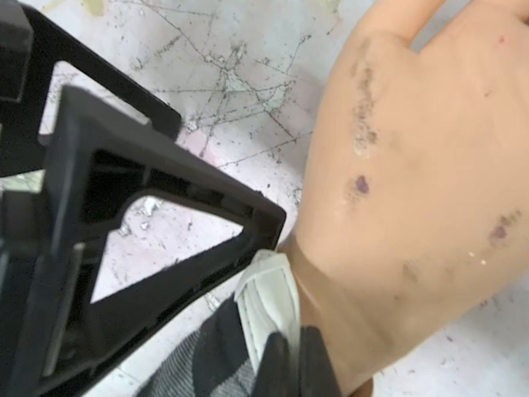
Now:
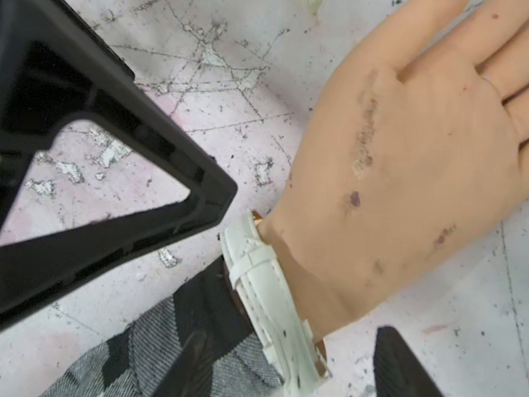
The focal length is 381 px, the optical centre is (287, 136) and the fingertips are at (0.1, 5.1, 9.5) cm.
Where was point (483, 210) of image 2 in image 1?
out of view
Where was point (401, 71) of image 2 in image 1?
[411, 39]
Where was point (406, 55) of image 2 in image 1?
[411, 20]
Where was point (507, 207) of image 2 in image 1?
out of view
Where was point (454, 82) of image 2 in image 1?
[486, 36]
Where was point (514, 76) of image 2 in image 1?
out of view
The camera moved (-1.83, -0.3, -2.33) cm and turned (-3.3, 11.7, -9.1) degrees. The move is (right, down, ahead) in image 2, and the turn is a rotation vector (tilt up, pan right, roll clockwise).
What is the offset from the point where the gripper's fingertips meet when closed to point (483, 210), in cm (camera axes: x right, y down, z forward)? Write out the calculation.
Same point in image 1: out of view, so can't triangulate
Depth by eye ≈ 14.5 cm
Right of the camera ≈ 7.4 cm
Down from the camera ≈ 2.6 cm
Offset = (right, down, depth) - fingertips = (7.4, 2.6, 14.5) - (0.1, 5.1, 9.5) = (7.3, -2.5, 5.0) cm
Between the fingers? no
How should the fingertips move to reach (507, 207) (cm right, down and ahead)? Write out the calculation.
Same point in image 1: out of view, so can't triangulate
Depth by eye ≈ 15.0 cm
Right of the camera ≈ 8.7 cm
Down from the camera ≈ 2.6 cm
Offset = (right, down, depth) - fingertips = (8.7, 2.6, 15.0) - (0.1, 5.1, 9.5) = (8.6, -2.5, 5.5) cm
Between the fingers? no
